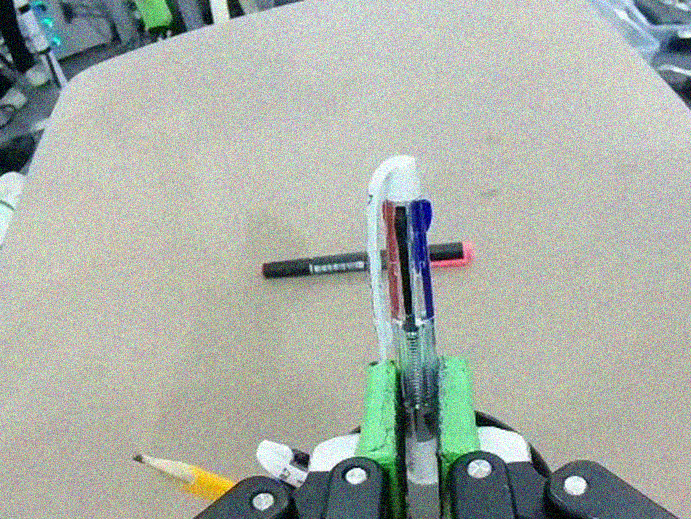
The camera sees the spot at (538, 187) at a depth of 37.3 cm.
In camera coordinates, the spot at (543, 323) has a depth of 30.7 cm.
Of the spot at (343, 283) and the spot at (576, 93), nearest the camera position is the spot at (343, 283).
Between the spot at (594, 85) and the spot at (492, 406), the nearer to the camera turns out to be the spot at (492, 406).
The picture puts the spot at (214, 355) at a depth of 33.8 cm.
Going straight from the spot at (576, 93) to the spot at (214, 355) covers 33.9 cm.
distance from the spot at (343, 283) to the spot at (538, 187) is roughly 14.6 cm
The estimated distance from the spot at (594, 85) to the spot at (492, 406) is 29.7 cm.
